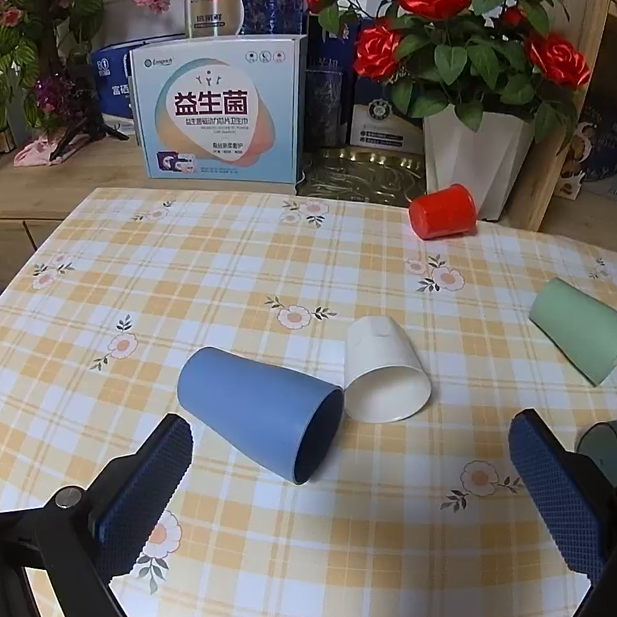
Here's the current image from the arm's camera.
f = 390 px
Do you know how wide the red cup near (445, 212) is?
5.4 cm
